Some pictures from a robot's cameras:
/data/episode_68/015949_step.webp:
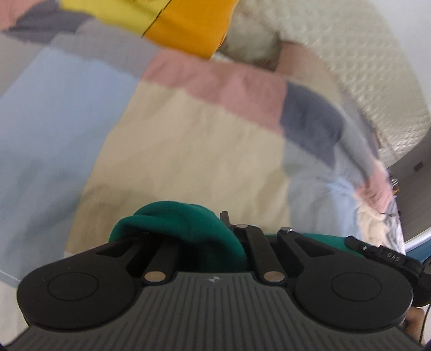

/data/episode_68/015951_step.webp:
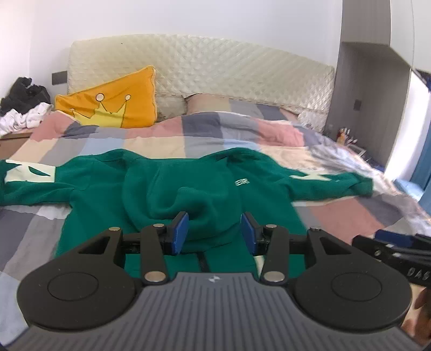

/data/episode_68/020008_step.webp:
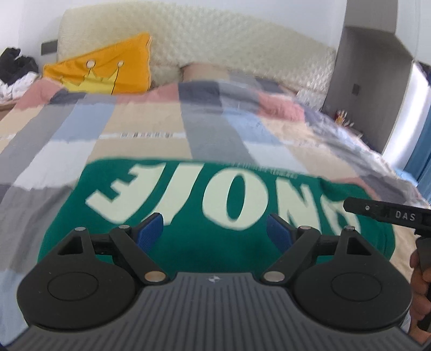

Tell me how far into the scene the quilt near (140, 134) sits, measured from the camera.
Its depth is about 52.9 cm.
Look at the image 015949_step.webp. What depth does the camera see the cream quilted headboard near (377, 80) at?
The depth is 49.9 cm.
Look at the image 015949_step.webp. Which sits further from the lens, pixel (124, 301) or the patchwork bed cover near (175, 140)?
It would be the patchwork bed cover near (175, 140).
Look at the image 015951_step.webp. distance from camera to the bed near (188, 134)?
Estimated at 83.9 cm.
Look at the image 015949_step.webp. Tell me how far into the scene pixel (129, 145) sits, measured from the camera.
That's 14.5 cm.
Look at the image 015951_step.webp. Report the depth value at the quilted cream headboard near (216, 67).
Its depth is about 108.3 cm.
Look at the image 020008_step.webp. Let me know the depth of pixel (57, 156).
Looks like 36.8 cm.
